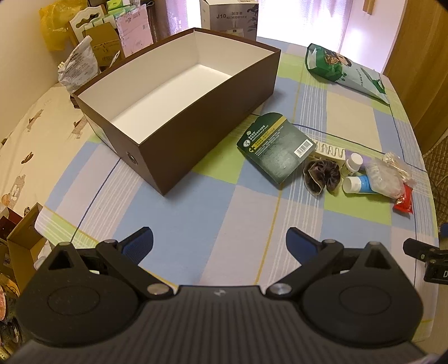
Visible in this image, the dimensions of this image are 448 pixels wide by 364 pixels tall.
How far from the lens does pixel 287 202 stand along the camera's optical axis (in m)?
0.305

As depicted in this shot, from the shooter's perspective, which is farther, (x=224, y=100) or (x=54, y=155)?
(x=54, y=155)

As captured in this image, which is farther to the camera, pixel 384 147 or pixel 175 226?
pixel 384 147

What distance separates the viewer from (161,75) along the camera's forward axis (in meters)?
0.455

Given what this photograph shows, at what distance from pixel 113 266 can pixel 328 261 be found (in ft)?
0.286

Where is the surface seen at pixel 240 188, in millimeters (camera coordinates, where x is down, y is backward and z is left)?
(16, -320, -33)

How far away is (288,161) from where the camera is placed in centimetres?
30.4

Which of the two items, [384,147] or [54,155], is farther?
[54,155]

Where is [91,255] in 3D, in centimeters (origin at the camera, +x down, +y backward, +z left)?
(3.6, -8.0, 6.0)

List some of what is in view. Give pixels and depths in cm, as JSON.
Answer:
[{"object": "box", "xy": [179, 95], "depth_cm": 44.9}]

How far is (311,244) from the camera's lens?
0.323ft

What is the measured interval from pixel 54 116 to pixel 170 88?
0.970 metres

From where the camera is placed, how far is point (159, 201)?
31.0 centimetres

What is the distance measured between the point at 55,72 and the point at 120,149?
1.584m

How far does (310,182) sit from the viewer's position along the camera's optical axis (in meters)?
0.307

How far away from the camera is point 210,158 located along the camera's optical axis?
35.2 centimetres

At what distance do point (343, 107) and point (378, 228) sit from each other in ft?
1.010

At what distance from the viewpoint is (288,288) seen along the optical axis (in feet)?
0.193
